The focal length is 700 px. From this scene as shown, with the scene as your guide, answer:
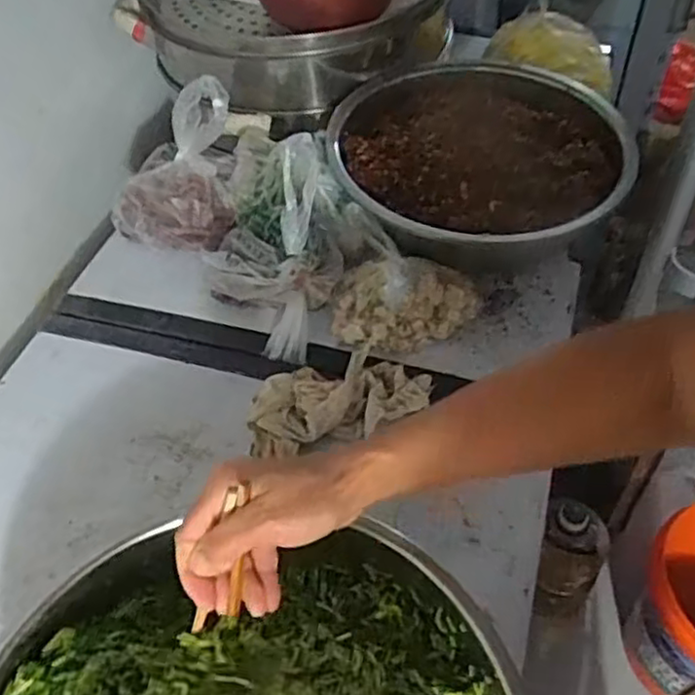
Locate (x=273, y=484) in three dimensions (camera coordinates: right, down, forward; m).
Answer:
(-0.044, 0.080, 0.415)

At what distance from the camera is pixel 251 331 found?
0.874m

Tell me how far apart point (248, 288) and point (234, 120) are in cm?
32.0

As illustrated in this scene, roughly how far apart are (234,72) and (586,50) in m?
0.601

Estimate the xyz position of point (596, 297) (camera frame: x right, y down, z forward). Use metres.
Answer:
(0.751, -0.151, 2.099)

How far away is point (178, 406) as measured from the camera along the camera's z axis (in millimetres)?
814

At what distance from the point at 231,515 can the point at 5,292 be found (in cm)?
71.6

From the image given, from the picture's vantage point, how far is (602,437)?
16.46 inches

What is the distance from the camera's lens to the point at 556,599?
1355mm

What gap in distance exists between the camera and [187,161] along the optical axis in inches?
36.18

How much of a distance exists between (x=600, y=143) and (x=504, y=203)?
201 millimetres

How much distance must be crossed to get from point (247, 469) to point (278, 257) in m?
0.441

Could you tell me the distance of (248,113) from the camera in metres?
1.019

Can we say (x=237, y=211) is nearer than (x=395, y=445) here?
No

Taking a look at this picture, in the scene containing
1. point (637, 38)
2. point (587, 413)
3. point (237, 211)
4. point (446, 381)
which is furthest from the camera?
point (637, 38)

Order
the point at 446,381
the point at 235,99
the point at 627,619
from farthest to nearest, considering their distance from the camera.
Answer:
1. the point at 627,619
2. the point at 235,99
3. the point at 446,381

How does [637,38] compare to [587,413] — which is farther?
[637,38]

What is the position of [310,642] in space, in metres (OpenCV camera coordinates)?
(-0.025, 0.205, 0.491)

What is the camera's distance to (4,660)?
509 mm

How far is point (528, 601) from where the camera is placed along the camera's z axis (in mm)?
659

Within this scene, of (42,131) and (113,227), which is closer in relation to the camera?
(113,227)

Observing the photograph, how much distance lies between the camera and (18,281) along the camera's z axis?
3.279 feet

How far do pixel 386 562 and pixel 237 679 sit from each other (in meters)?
0.188
